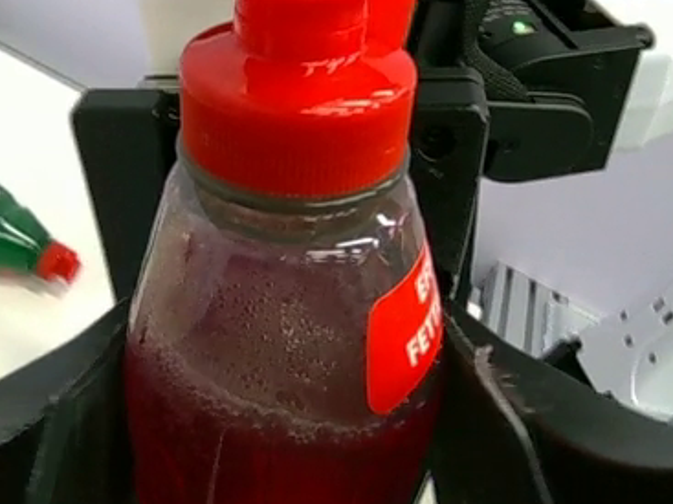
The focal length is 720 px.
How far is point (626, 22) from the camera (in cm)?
25.9
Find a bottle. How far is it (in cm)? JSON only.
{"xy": [283, 345], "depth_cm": 9.7}
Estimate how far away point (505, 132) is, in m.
0.241
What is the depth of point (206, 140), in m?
0.095
